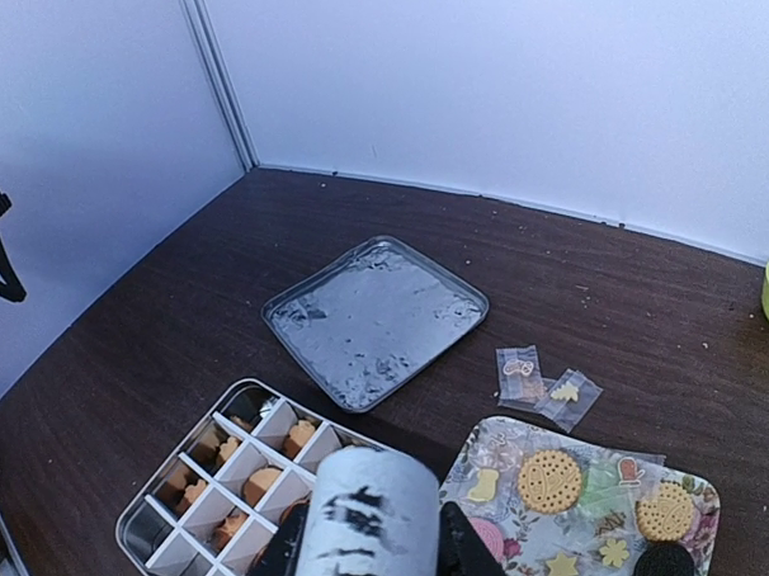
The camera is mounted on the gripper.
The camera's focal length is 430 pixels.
- The distance from the gripper fingertips to the golden cookie at (550, 478) is what?
- ~23.4 cm
- Horizontal and vertical move so the jaws point at the floral tray at (586, 547)?
- Right: 15.0 cm, down: 17.3 cm
- you're the gripper. is the white cylinder at (369, 544) less than 6 cm from your fingertips? Yes or no?
- Yes
